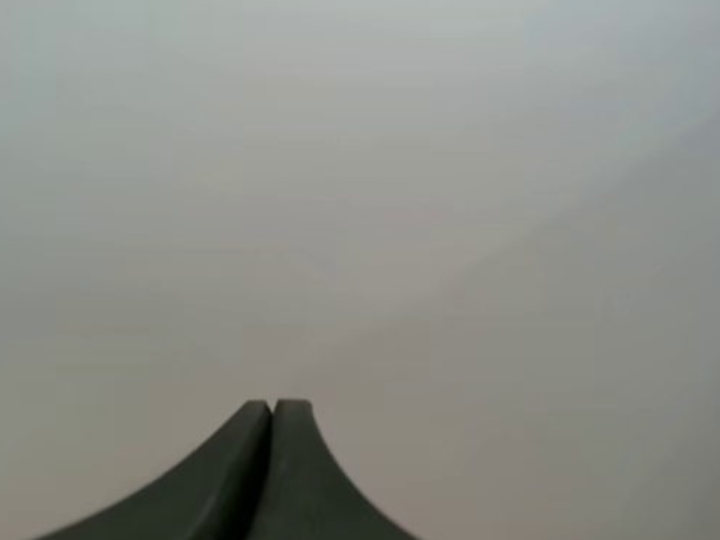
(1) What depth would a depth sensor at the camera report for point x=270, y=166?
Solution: 43.8 centimetres
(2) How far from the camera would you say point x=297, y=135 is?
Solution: 43.2 centimetres
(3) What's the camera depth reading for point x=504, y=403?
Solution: 47.7 centimetres
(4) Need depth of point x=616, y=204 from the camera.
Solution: 43.7 centimetres
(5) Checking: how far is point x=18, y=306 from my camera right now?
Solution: 47.4 centimetres
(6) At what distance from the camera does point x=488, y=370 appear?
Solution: 47.1 centimetres
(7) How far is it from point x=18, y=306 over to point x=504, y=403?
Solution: 42.1 centimetres
